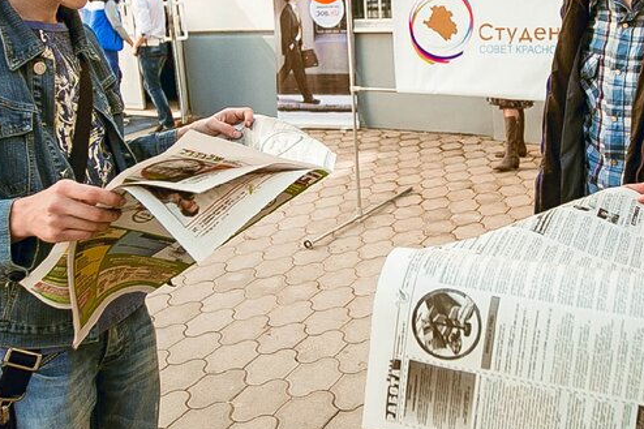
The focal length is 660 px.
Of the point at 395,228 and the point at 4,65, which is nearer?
the point at 4,65

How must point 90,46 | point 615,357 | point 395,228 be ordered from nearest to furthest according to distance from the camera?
point 615,357, point 90,46, point 395,228

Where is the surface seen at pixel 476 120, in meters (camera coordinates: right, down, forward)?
(1.56, -0.94, 6.38)

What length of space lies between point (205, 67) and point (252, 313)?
5.09 meters

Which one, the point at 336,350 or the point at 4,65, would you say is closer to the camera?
the point at 4,65

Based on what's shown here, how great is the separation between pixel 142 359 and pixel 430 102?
17.7 feet

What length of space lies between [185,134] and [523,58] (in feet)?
10.00

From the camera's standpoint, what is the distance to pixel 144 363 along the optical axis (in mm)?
1561

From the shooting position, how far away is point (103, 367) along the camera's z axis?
150 cm

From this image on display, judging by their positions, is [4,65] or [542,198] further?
[542,198]

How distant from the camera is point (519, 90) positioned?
4.00 metres

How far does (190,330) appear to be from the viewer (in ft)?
11.3

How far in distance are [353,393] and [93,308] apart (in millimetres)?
1678

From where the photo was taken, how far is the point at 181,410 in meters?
2.80

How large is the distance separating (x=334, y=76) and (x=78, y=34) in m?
5.44

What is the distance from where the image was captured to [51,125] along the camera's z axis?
132 centimetres

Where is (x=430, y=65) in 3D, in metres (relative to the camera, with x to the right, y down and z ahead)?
(0.75, -1.01, 4.35)

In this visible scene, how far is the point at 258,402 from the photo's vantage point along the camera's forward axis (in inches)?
109

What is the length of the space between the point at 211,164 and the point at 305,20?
5882mm

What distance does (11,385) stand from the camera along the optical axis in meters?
1.33

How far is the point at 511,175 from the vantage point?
508 cm

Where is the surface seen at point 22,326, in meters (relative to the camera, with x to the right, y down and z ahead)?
(-0.52, 0.19, 1.30)

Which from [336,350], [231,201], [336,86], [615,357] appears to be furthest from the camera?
[336,86]
